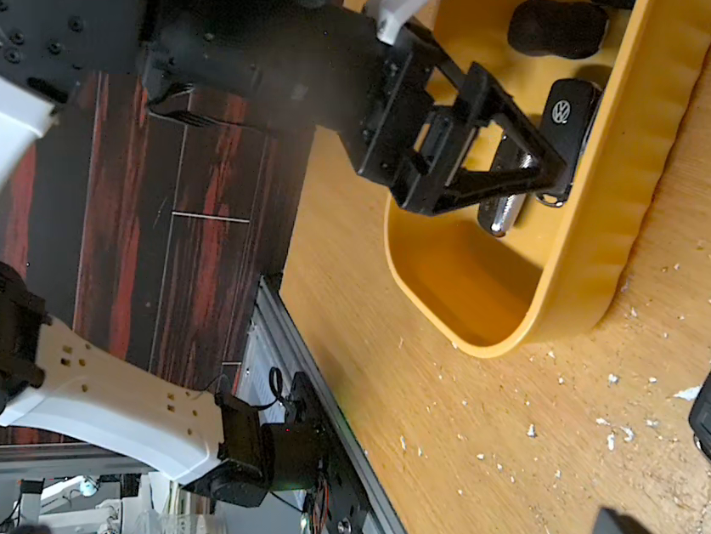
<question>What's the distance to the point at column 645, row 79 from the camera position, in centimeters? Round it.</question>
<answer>25 cm</answer>
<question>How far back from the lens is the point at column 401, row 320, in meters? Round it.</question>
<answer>0.51 m</answer>
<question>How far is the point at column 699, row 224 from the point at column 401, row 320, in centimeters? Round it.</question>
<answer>26 cm</answer>
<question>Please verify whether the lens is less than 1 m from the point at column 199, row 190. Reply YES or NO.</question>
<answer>YES</answer>
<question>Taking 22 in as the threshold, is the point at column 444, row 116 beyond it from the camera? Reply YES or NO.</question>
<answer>NO</answer>
